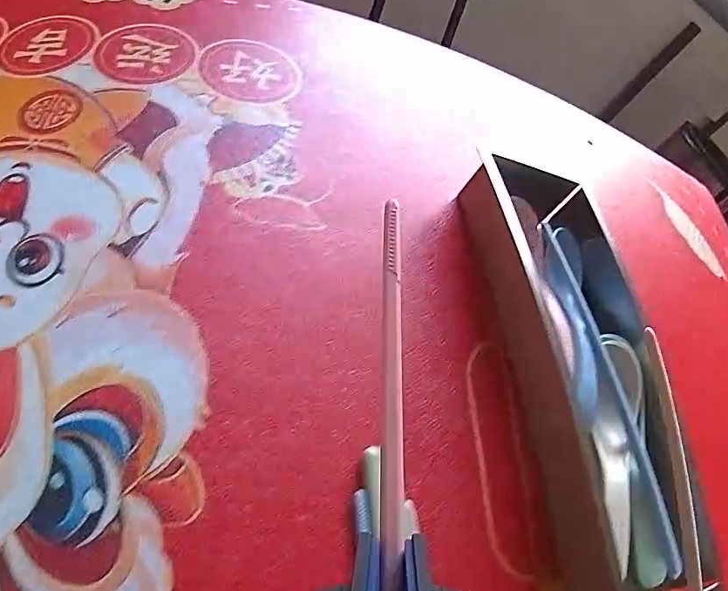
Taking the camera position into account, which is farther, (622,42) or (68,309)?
(622,42)

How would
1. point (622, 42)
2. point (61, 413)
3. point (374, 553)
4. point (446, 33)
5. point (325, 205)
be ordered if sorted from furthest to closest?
point (622, 42)
point (446, 33)
point (325, 205)
point (61, 413)
point (374, 553)

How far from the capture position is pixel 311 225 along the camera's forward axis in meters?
0.283

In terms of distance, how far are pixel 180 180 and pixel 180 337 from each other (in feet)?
0.305

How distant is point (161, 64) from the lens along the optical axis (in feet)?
1.031

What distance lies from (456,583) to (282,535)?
79 millimetres

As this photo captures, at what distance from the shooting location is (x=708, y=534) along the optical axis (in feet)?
0.743

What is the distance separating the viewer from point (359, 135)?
34.3 centimetres

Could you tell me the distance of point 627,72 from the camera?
1252 millimetres

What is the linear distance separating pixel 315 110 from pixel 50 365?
0.760 feet

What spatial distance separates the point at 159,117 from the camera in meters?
0.286

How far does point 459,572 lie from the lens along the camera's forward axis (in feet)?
0.674

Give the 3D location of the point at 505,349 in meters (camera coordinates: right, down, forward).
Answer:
(0.078, 0.029, 0.288)

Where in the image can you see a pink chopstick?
[390,388]

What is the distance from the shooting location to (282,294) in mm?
250

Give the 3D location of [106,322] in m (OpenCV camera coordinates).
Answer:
(-0.108, 0.007, 0.208)

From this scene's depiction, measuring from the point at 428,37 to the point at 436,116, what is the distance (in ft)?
3.047

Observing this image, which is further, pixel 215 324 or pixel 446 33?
pixel 446 33
